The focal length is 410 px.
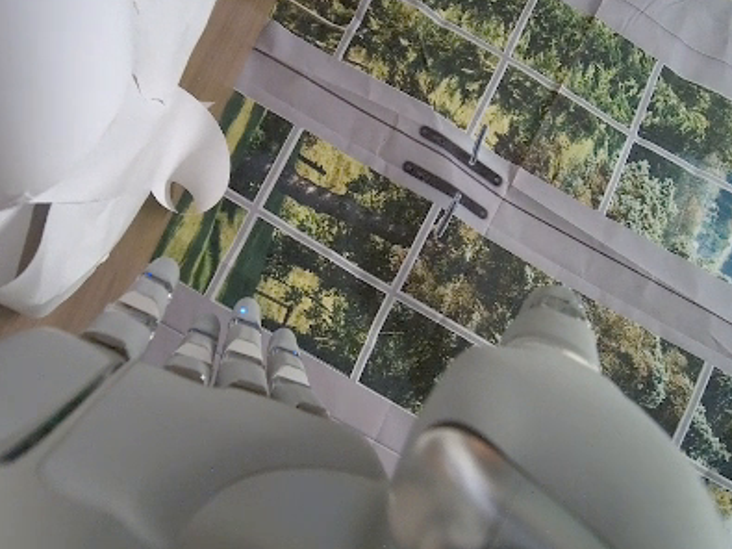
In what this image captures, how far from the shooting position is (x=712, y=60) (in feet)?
2.196

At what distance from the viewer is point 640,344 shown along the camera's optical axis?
1.908ft

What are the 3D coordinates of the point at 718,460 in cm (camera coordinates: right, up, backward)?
(43.9, -22.0, -57.9)

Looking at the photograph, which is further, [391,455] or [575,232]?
[575,232]

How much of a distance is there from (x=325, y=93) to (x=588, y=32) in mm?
380

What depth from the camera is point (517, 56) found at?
0.600 m

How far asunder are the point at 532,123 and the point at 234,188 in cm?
40.2

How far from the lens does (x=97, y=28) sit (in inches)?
4.19

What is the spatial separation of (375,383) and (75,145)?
445 mm

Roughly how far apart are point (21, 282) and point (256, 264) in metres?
0.325

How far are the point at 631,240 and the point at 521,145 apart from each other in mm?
183

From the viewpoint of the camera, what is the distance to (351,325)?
519mm

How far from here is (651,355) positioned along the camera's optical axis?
0.582 m

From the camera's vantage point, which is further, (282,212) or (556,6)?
(556,6)

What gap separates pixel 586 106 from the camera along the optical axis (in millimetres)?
611

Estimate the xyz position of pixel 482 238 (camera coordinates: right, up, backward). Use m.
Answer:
(0.146, 0.042, -0.559)

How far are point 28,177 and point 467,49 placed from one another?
0.580 m

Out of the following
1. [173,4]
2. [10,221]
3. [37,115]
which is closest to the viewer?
[37,115]

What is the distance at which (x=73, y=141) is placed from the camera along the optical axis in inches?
4.75

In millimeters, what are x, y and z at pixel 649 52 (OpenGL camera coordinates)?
(390, 285, -648)

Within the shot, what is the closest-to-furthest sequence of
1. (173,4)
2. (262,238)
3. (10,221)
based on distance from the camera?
(10,221) → (173,4) → (262,238)

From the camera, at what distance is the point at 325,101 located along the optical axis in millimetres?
538

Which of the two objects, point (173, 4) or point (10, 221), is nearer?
point (10, 221)
